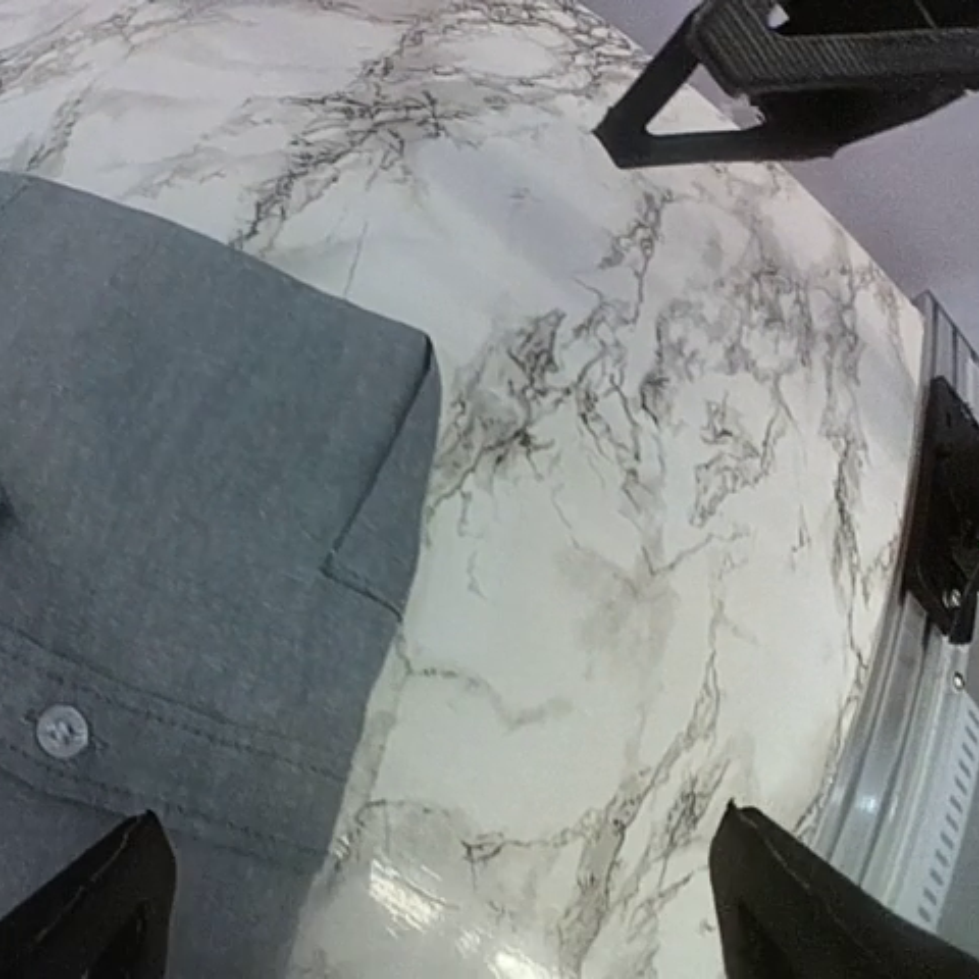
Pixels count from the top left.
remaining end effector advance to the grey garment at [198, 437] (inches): 3.7
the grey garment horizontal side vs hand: left
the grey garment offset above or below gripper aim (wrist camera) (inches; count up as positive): 1.3
